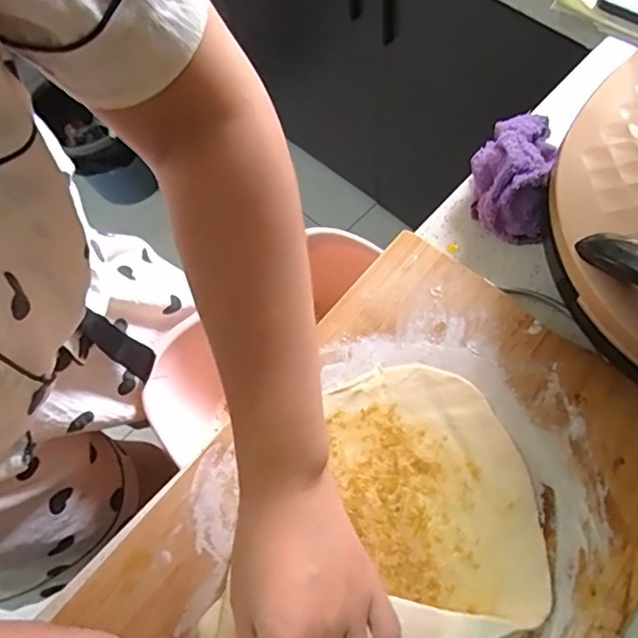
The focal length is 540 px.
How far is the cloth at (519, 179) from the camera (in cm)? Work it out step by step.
Opposite edges: (530, 113), (506, 242)
Physical size ≈ 12.0 cm
Size in the image = √((530 − 506)² + (242 − 113)²) = 131 px
Distance from the camera = focal length × physical size ÷ size in the image = 540 × 12.0 ÷ 131 = 49.5 cm
